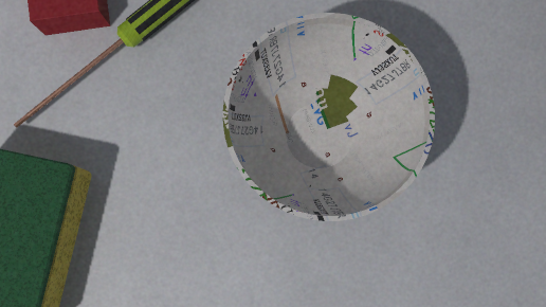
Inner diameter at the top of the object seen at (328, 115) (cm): 10.5
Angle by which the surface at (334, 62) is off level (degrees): 55
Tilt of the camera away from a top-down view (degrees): 9
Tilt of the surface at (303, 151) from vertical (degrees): 90
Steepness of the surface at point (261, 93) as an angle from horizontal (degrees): 56
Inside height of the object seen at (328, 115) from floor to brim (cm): 5.3
